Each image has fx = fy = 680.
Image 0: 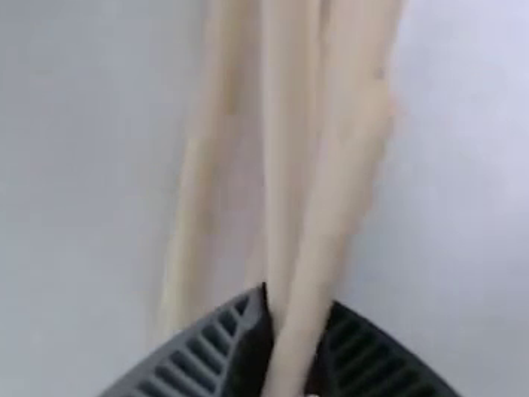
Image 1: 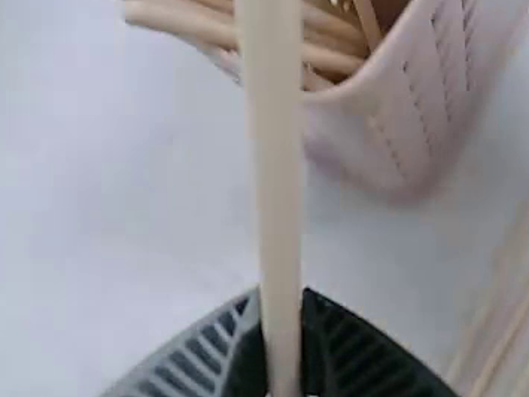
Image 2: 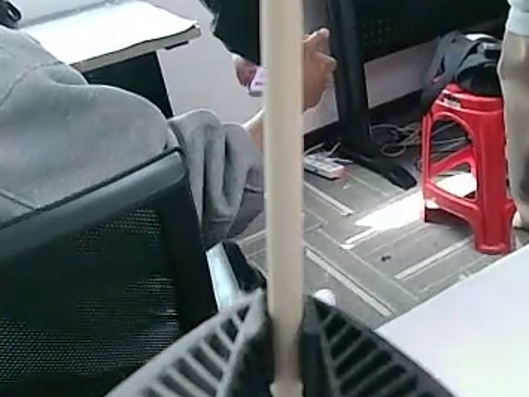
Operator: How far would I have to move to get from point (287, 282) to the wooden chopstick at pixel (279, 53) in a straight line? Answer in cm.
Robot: 4.1 centimeters
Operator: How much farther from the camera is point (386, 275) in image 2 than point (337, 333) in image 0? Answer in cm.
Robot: 154.4 centimeters
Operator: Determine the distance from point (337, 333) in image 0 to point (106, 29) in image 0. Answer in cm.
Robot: 6.4 centimeters
